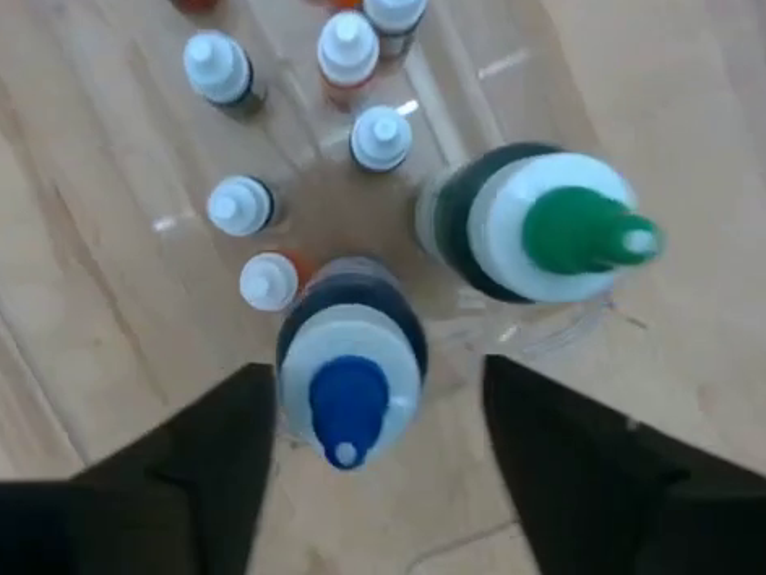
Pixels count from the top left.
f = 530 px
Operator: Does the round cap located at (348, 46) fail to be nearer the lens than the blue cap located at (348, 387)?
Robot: yes
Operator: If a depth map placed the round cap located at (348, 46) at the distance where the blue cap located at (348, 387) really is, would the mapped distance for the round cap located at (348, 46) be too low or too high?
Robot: too low
